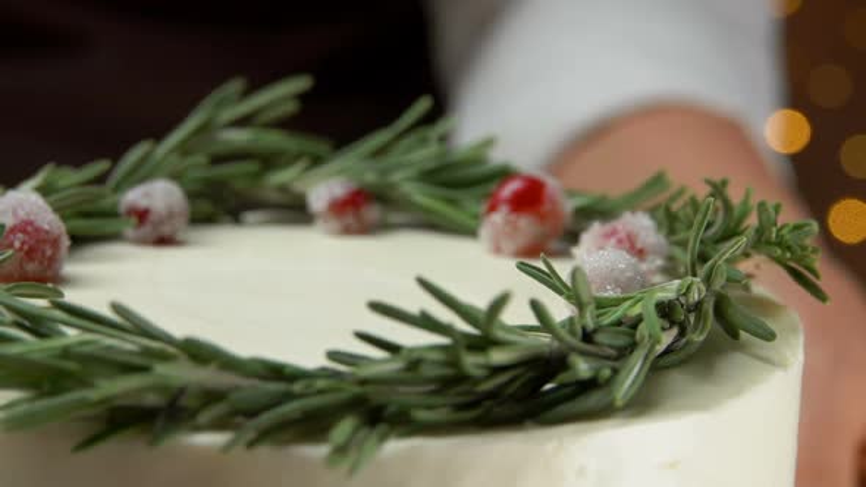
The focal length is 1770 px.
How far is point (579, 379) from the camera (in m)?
0.266
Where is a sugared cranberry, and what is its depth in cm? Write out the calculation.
Pixel: (627, 239)
Edges: (581, 233), (667, 247)
Span in pixels = sqrt((667 - 581)^2 + (247 - 233)^2) = 87 px
True span: about 1.6 cm
Distance = focal length * true span / span in pixels = 1770 * 1.6 / 87 = 32.6 cm
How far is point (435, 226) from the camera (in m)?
0.392
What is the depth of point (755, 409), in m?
0.277
